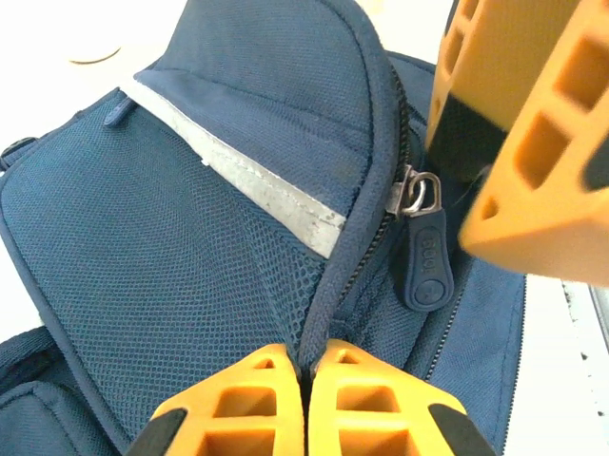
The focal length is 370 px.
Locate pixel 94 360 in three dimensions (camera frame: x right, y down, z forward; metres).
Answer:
(-0.075, 0.049, 0.133)

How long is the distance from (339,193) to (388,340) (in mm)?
48

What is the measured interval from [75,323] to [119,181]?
70mm

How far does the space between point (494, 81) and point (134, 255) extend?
142 mm

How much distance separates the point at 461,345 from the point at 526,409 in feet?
0.401

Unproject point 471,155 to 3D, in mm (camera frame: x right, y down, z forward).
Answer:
(47, -19, 100)

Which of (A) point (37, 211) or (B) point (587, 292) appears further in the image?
(B) point (587, 292)

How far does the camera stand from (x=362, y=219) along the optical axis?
7.7cm

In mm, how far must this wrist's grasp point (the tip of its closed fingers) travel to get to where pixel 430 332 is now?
41

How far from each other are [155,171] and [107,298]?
0.061m

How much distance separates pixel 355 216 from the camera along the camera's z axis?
0.077 m

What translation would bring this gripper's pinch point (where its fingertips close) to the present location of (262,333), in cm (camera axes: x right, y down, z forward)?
(-1.2, -0.2, 1.8)

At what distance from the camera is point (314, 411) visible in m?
0.061

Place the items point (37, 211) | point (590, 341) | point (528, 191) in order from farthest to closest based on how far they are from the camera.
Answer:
point (590, 341)
point (37, 211)
point (528, 191)

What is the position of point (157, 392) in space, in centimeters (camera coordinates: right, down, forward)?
(-4.7, 5.5, 12.1)

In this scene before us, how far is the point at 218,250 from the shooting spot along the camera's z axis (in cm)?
13.3

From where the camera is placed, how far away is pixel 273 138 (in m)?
0.099

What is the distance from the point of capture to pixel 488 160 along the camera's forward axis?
0.101 meters

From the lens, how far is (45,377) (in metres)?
0.144

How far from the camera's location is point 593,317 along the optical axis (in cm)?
23.2

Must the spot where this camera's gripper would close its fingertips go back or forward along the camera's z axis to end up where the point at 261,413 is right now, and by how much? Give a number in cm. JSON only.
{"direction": "back", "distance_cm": 2.0}

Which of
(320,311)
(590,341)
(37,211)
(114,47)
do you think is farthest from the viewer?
(114,47)

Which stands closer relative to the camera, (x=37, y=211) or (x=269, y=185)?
(x=269, y=185)

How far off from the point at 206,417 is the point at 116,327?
0.096 m

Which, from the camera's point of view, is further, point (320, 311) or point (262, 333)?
point (262, 333)

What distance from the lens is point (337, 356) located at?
0.268ft

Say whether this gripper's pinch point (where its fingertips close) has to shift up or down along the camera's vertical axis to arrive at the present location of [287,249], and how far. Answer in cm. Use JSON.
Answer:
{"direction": "up", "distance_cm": 2.9}
